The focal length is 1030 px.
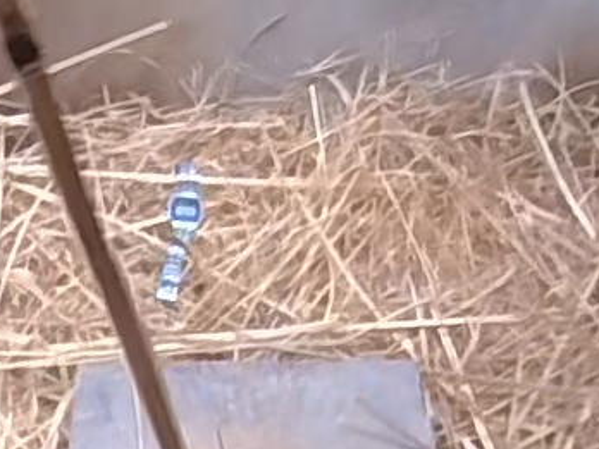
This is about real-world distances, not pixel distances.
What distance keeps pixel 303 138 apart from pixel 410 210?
130mm

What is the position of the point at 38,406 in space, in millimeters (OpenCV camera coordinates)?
(-223, 155, 856)

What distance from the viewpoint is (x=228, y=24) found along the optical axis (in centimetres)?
103.0

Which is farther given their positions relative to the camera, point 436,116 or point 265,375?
point 436,116

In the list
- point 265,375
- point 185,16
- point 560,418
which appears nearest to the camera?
point 265,375

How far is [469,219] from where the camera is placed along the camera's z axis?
3.309 ft

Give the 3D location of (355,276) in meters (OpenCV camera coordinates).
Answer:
(0.048, 0.046, 0.937)

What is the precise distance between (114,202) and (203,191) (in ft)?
0.280

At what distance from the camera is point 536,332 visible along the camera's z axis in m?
0.943

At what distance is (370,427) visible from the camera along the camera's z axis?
2.564ft

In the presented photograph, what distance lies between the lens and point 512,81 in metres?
1.043

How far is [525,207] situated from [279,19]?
0.304m

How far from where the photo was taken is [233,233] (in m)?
0.935

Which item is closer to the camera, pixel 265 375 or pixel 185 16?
pixel 265 375

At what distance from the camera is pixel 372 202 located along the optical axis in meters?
0.958

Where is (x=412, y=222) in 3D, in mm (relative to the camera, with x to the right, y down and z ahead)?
(102, -2, 977)

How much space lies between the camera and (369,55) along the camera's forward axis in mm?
1046

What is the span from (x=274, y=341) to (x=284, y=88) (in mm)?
312

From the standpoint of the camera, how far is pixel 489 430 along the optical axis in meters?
0.882

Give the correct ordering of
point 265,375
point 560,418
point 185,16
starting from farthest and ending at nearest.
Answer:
point 185,16, point 560,418, point 265,375

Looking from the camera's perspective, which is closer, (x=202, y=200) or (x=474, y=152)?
(x=202, y=200)

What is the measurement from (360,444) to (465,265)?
26.6 cm

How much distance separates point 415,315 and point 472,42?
0.305 m
